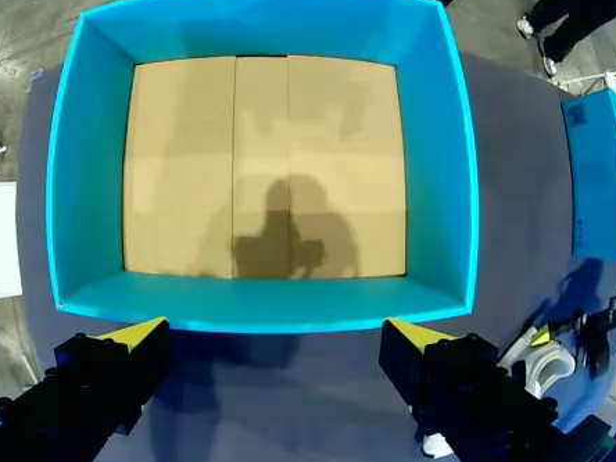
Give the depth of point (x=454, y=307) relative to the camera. 22.4 centimetres, roughly.
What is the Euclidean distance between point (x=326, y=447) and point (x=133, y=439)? It's about 32.1 centimetres.
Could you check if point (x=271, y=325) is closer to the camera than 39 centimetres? yep
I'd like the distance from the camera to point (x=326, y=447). Its depth is about 37.2 centimetres.
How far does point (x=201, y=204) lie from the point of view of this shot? Close to 32.5 centimetres.
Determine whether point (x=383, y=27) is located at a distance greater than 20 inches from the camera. nope
